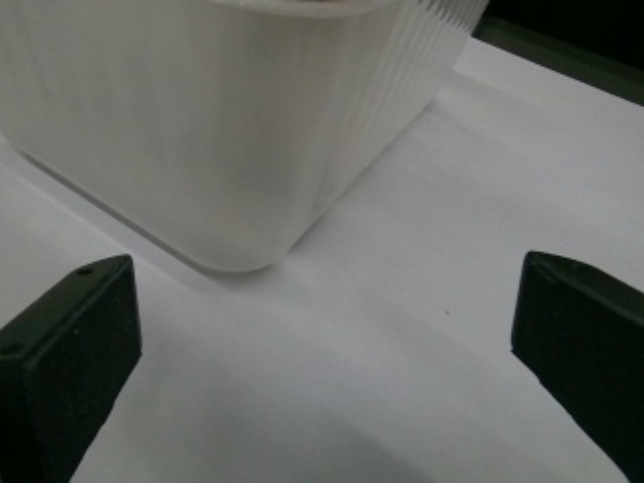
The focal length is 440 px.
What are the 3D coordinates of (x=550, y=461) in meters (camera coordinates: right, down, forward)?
(0.066, 0.064, 0.132)

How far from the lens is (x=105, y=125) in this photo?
11.8 cm

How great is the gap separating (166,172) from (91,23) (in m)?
0.039

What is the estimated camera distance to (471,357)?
0.496 feet

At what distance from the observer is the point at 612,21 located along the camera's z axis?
145.8cm

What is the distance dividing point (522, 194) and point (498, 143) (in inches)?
1.84

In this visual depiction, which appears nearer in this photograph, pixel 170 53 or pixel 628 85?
pixel 170 53

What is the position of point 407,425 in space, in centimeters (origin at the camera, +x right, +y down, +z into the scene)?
(2.4, 5.3, 12.8)

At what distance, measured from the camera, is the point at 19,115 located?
142 millimetres

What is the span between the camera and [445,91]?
29.9 cm

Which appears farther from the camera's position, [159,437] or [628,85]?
[628,85]

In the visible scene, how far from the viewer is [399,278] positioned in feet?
0.553

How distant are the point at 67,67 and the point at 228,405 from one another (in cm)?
10.0

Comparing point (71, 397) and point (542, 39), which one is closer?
point (71, 397)

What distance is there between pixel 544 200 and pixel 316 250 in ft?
0.444

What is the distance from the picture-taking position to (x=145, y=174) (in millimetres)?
123

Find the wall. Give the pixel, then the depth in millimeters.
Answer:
(196, 121), 100 millimeters

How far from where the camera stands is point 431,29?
0.158m
